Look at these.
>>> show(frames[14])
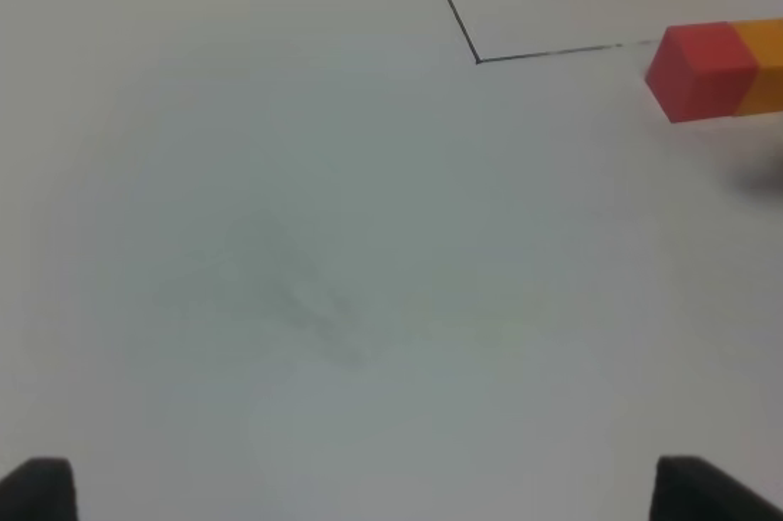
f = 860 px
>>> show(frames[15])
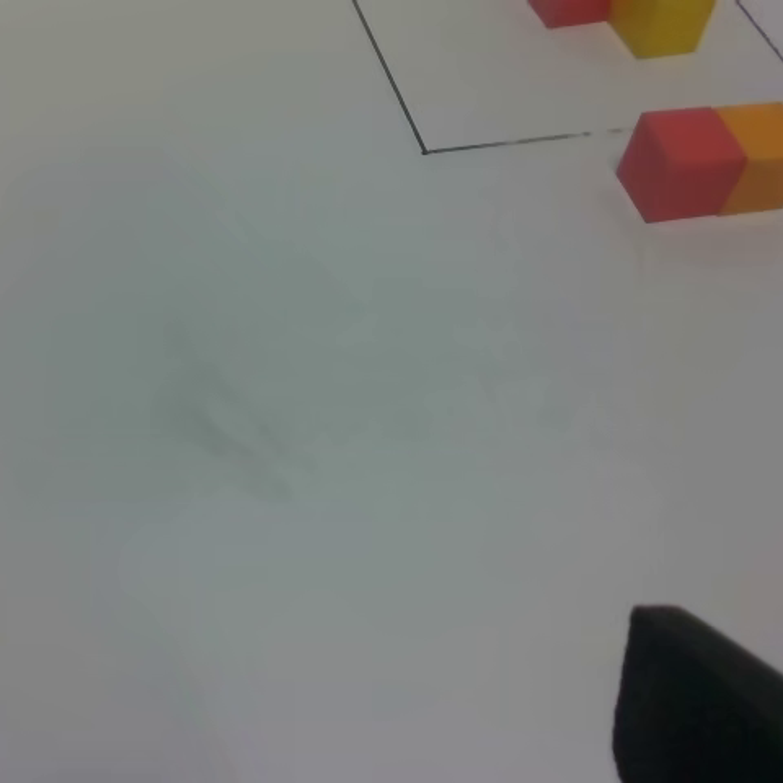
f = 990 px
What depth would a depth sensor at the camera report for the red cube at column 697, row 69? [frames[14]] 42.8cm
